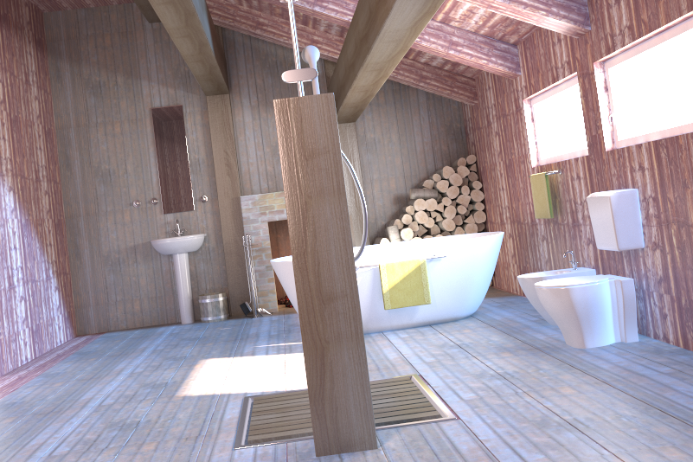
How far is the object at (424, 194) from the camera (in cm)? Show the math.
Opposite edges: (409, 194), (439, 193)
Physical span ~ 32.1 cm
Apparent span = sqrt((439 - 409)**2 + (194 - 193)**2) = 30 px
Focal length ~ 770 px
Depth = focal length * physical span / apparent span = 770 * 32.1 / 30 = 823.9 cm
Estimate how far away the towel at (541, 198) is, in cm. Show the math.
Opposite edges: (538, 172), (545, 218)
Physical span ~ 36.6 cm
Apparent span = sqrt((545 - 538)**2 + (218 - 172)**2) = 47 px
Depth = focal length * physical span / apparent span = 770 * 36.6 / 47 = 599.6 cm
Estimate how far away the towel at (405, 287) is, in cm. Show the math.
Opposite edges: (381, 287), (428, 281)
Physical span ~ 36.0 cm
Apparent span = sqrt((428 - 381)**2 + (287 - 281)**2) = 47 px
Depth = focal length * physical span / apparent span = 770 * 36.0 / 47 = 589.8 cm
